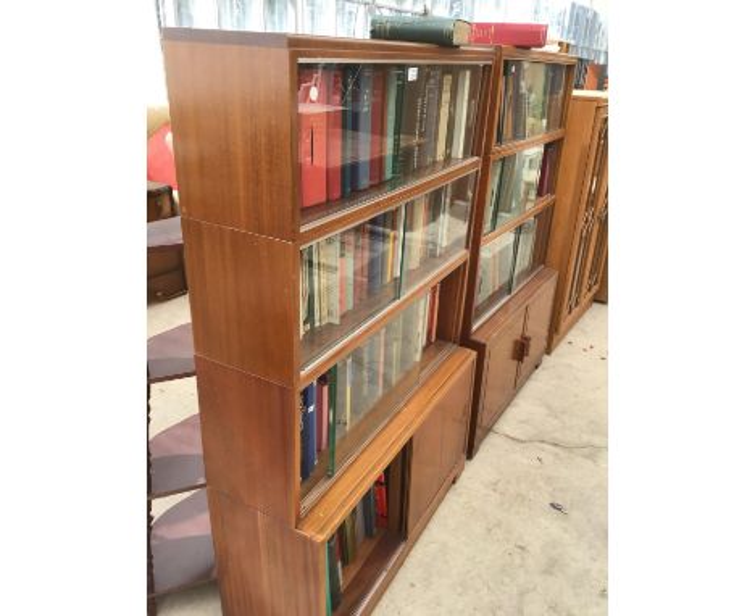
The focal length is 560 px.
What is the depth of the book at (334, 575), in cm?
168.8
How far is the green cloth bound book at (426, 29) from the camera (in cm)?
144.7
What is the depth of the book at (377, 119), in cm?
143.7
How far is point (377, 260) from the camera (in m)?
1.585
